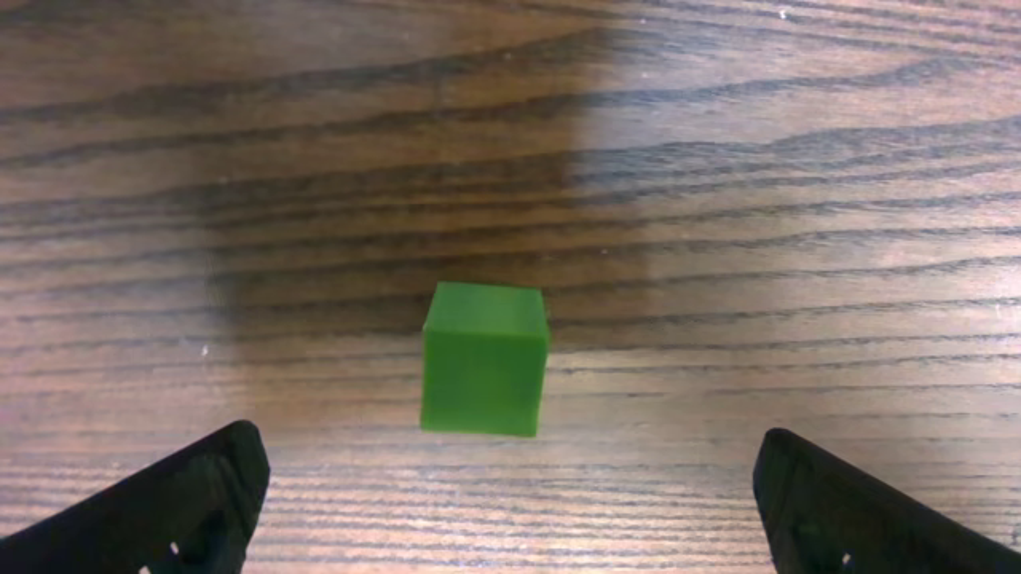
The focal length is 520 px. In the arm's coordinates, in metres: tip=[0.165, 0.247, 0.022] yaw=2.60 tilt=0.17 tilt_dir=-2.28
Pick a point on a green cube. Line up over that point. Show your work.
Green cube: at (487, 332)
Where the gripper would land: (508, 415)
Gap right in the picture: about -0.005 m
Gap up in the picture: about 0.019 m
Picture right, in the arm's axes = (cos(yaw), sin(yaw)) = (cos(2.60), sin(2.60)) = (-0.857, 0.516)
Picture up, in the arm's axes = (-sin(yaw), cos(yaw)) = (-0.516, -0.857)
Move = gap right * picture right + gap up * picture up = -0.005 * (-0.857, 0.516) + 0.019 * (-0.516, -0.857) = (-0.006, -0.019) m
New position = tip + move = (0.165, 0.247) + (-0.006, -0.019) = (0.159, 0.228) m
Length of the move = sqrt((-0.006)^2 + (-0.019)^2) = 0.01992 m
Lined up before the move (within 0.02 m)? 0.01992 < 0.02, so yes
